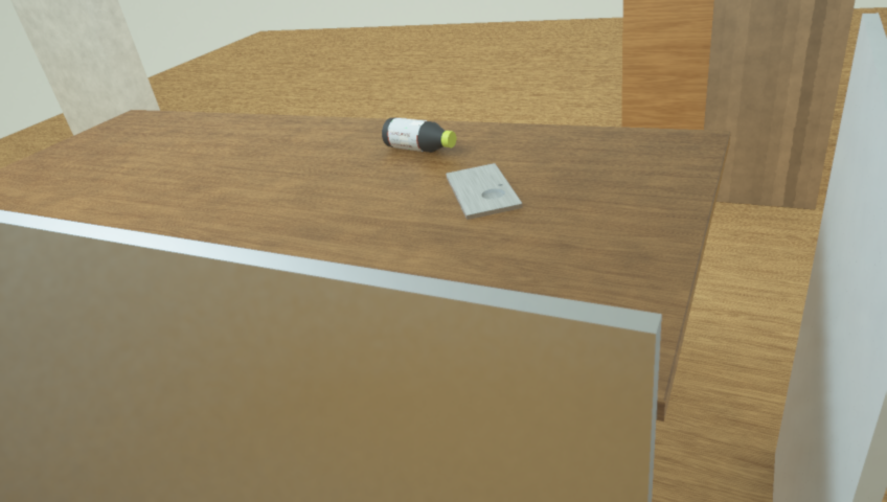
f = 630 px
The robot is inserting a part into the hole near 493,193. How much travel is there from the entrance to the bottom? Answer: 0.006 m
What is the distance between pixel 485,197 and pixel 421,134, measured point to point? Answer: 0.234 m
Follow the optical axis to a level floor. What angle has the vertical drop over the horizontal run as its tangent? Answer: 31 deg
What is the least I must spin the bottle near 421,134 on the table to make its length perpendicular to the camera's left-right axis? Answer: 51 deg
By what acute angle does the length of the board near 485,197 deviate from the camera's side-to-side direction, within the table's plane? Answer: 79 deg
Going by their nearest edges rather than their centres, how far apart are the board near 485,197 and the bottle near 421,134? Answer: 0.088 m
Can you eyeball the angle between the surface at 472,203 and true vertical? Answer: 90 deg
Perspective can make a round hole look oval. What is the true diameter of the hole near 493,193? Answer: 0.037 m
